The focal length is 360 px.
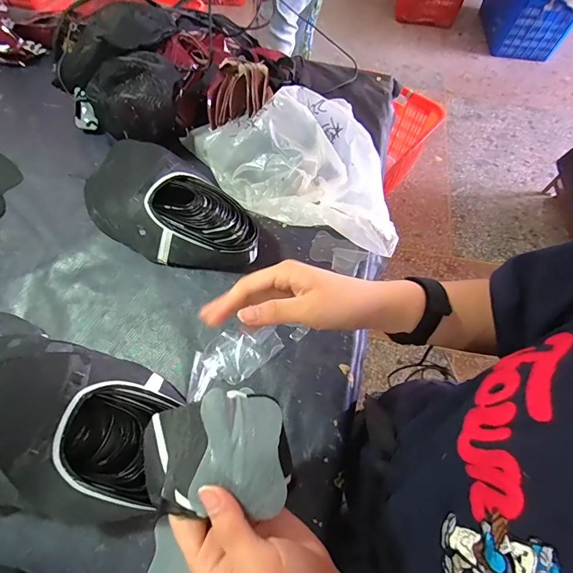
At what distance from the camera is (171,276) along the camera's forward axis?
0.58 m

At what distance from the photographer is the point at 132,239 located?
574 millimetres

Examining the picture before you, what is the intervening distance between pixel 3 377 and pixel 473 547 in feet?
1.44

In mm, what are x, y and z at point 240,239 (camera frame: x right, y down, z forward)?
(-70, -71, 539)

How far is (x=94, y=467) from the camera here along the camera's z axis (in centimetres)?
41.1

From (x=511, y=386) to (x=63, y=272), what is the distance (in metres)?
0.62

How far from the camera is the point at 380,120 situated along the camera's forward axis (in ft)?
2.79

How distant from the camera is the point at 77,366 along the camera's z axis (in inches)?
16.39

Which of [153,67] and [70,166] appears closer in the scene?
[153,67]

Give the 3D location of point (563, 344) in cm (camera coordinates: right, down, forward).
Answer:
(17.6, 3.7, 22.7)

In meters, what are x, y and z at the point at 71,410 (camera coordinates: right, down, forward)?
(-0.232, 0.134, 0.386)

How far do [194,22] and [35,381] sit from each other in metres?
0.77

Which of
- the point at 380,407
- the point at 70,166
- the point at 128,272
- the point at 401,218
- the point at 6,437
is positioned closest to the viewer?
the point at 6,437

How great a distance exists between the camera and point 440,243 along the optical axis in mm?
1597

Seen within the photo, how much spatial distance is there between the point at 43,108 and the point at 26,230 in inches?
15.39

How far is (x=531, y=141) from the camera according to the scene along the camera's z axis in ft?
6.20

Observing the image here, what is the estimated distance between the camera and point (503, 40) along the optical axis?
2.14 m

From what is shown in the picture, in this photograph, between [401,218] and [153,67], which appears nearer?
[153,67]

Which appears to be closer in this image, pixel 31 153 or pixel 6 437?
pixel 6 437

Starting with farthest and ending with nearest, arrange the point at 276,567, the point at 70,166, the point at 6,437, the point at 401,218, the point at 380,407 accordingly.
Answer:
1. the point at 401,218
2. the point at 70,166
3. the point at 380,407
4. the point at 6,437
5. the point at 276,567

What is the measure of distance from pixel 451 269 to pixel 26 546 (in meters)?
1.56

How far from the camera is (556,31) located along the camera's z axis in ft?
6.68

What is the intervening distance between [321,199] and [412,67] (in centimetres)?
206.6
